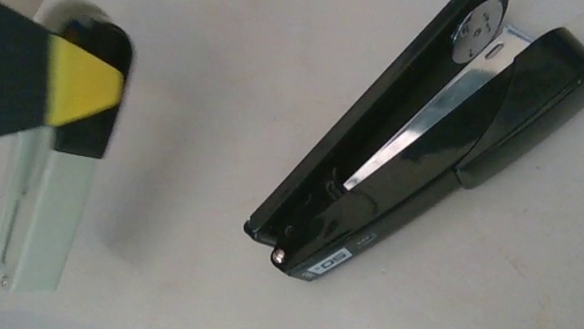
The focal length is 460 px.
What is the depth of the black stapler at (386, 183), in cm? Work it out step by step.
Physical size: about 13.3 cm
Edge pixels: (294, 276), (531, 38)
Apparent size = sqrt((531 - 294)^2 + (276 - 38)^2) = 336 px
Distance from the camera = focal length * physical size / apparent size = 460 * 13.3 / 336 = 18.2 cm
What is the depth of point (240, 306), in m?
0.23
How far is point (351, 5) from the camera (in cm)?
26.3
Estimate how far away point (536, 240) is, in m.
0.17
